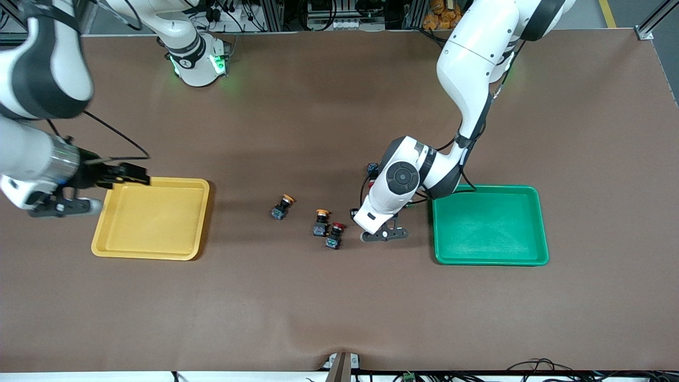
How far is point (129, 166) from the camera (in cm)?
67.7
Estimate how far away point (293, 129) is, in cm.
121.4
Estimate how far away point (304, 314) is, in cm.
99.7
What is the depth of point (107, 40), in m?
1.366
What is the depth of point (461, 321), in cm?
98.5
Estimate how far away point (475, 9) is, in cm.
64.8
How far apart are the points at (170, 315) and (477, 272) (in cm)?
90.9
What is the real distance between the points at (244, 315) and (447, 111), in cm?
94.6
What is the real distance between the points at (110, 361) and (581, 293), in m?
1.354
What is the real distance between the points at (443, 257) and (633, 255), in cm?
57.2
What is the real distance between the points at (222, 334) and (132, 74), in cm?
100.5
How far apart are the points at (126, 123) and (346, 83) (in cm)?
79.9
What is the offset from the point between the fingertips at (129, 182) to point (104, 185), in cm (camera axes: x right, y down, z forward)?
-4.6, 0.6, -1.6
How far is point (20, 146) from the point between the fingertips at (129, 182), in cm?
27.0
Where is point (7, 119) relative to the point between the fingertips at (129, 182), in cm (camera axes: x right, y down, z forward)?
-1.5, -8.6, -26.7
